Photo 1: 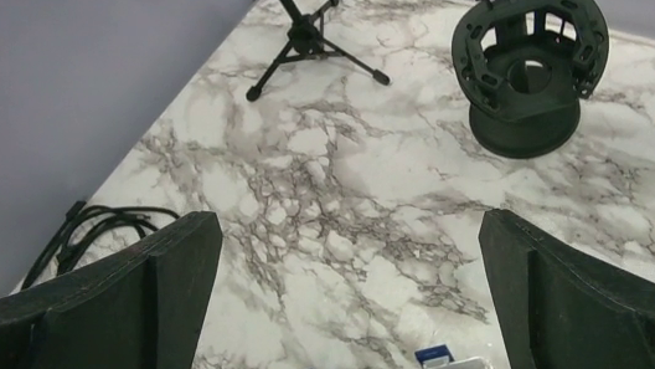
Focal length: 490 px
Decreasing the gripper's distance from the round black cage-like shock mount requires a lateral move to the right.
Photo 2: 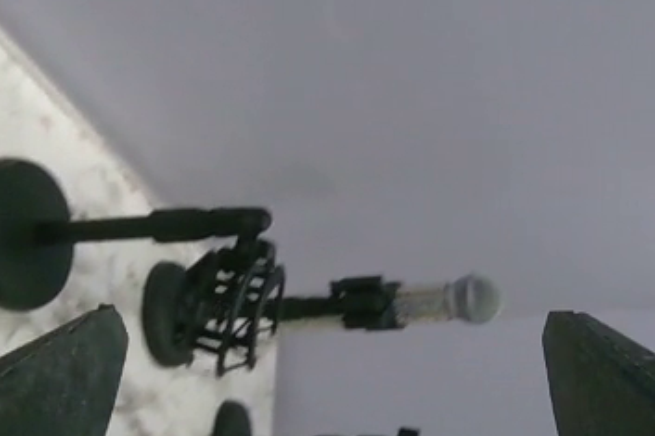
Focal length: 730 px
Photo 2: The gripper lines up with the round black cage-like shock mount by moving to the left.
